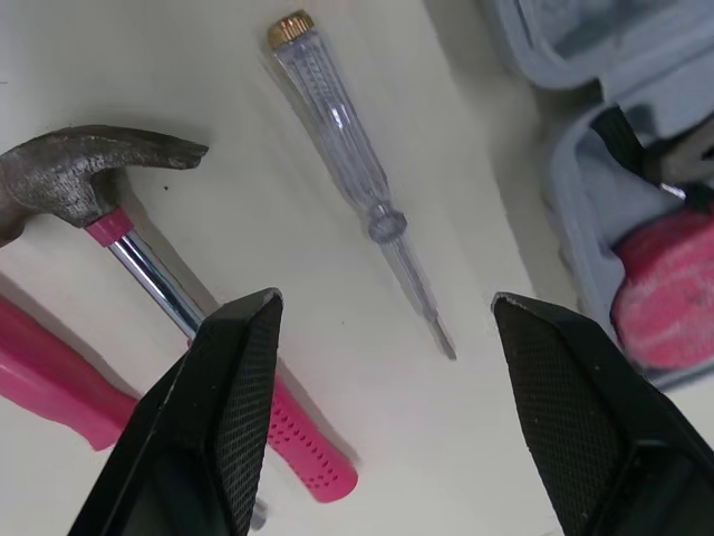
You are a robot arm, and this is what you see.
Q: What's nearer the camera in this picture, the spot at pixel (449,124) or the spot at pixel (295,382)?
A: the spot at pixel (449,124)
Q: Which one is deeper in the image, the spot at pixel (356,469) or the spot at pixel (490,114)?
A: the spot at pixel (356,469)
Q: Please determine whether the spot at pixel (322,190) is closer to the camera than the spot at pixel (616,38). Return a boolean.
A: false
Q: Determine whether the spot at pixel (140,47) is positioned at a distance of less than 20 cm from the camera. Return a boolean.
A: true
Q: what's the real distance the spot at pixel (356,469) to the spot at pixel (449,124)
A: 15.1 cm
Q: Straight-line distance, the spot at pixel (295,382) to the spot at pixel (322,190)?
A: 7.7 cm
